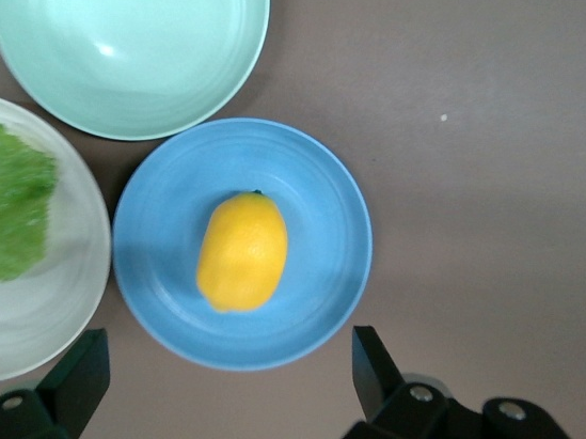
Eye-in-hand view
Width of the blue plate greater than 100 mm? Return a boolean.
true
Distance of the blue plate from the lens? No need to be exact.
319 mm
